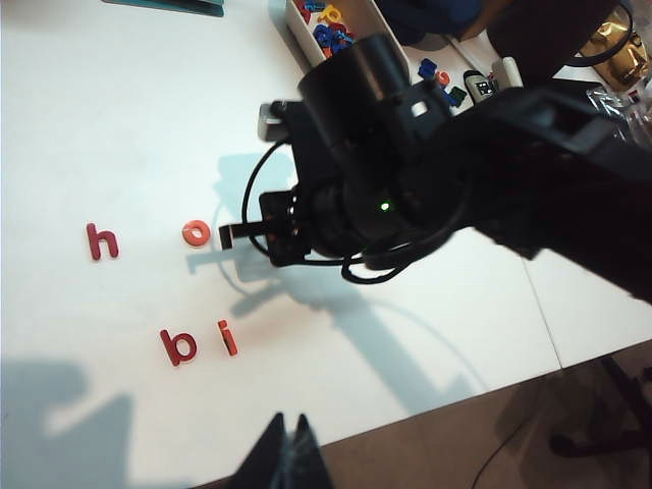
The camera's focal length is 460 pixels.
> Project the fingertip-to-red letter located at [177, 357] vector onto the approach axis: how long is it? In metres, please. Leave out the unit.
0.230
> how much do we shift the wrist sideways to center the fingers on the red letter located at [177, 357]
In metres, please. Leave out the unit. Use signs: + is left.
0.125
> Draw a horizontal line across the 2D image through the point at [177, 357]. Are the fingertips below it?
yes
